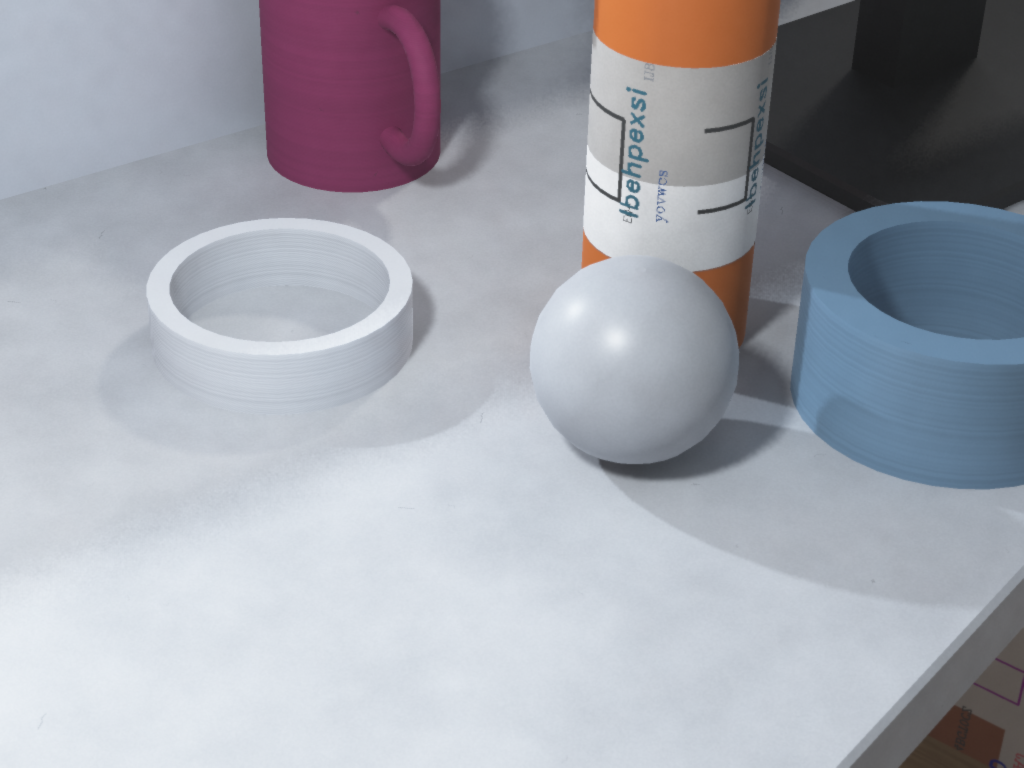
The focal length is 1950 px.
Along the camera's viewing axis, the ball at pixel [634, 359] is 59.1 centimetres out.
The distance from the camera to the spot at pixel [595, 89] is 64.2 centimetres.
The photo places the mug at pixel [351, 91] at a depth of 75.7 centimetres.
